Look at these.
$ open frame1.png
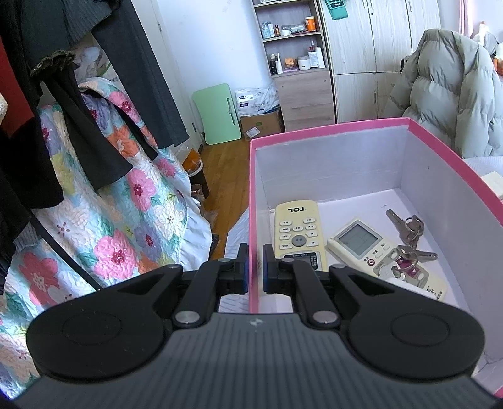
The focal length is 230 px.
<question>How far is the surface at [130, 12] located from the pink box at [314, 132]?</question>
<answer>0.757 m</answer>
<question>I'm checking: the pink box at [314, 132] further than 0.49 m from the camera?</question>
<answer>no</answer>
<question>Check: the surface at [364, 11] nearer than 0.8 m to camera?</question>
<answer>no</answer>
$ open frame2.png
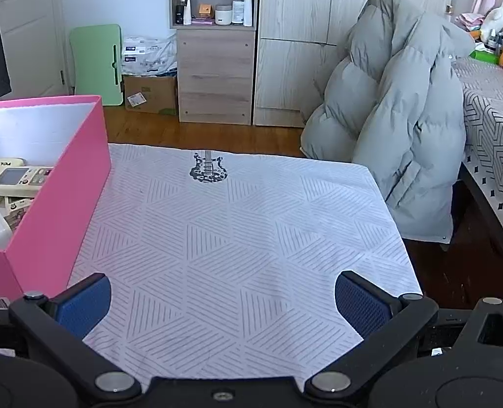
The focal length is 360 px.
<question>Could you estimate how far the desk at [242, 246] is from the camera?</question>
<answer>0.395 m</answer>
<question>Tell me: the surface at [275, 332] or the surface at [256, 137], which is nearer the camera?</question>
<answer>the surface at [275, 332]</answer>
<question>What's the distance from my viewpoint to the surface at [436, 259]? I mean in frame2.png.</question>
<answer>1.072 m</answer>
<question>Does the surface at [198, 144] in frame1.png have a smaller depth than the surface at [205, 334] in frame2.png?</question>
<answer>no</answer>
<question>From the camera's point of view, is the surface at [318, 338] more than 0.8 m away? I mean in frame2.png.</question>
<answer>no</answer>
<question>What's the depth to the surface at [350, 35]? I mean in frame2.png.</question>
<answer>1.075 m</answer>
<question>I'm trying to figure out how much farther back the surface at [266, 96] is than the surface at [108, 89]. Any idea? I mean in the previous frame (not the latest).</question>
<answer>1.295 m</answer>
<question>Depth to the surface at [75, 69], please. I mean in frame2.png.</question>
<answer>2.273 m</answer>
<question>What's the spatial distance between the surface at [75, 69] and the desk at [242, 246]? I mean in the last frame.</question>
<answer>2.459 m</answer>
